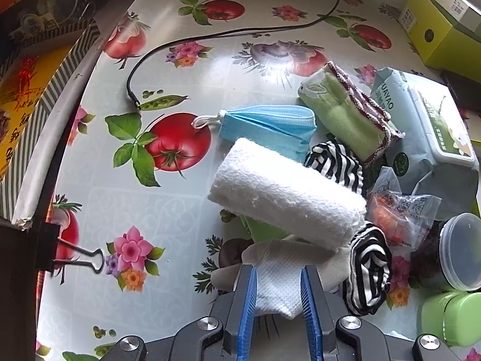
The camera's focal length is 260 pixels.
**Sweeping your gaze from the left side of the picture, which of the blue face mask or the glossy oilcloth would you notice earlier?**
the glossy oilcloth

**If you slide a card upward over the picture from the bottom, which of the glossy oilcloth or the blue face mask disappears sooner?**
the blue face mask

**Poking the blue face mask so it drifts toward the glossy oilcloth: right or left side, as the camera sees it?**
right

